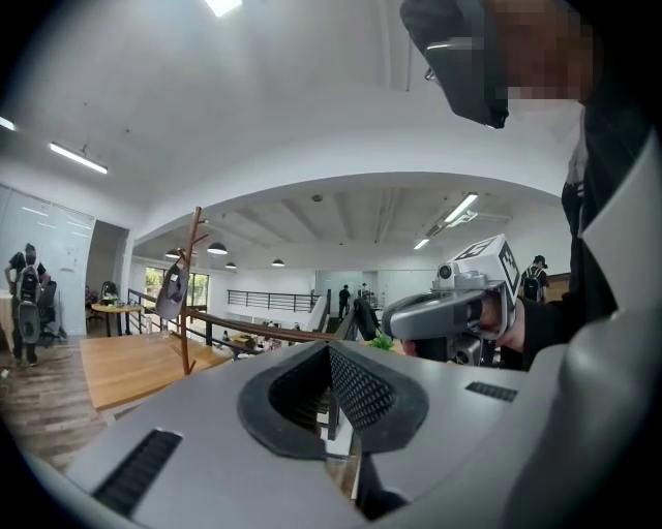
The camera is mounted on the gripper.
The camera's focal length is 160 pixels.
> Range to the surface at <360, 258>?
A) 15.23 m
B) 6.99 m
B) 6.99 m
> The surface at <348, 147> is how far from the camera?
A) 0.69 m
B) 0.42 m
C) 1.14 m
C) 1.14 m
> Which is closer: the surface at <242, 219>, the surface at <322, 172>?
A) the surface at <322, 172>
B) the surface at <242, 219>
A) the surface at <322, 172>
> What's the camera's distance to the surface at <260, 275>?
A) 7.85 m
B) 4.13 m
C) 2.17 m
A) 7.85 m
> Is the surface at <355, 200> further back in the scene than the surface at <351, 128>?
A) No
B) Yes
B) Yes
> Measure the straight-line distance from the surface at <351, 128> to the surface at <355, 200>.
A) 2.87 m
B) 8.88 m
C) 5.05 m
A) 2.87 m
